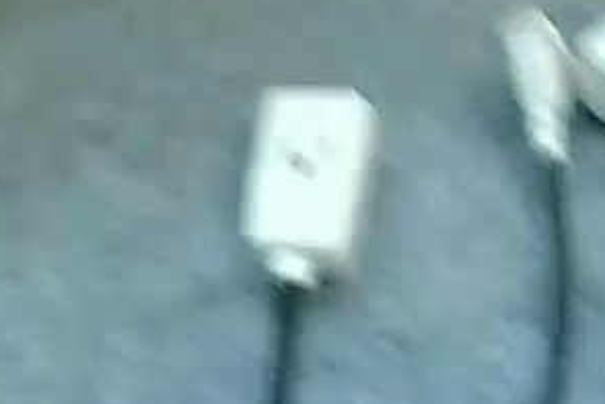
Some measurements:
A gripper closing on the white connector @ x=313, y=153 needs an opening of about 34 mm.
The distance from the camera to the white connector @ x=313, y=153 is 261 mm.
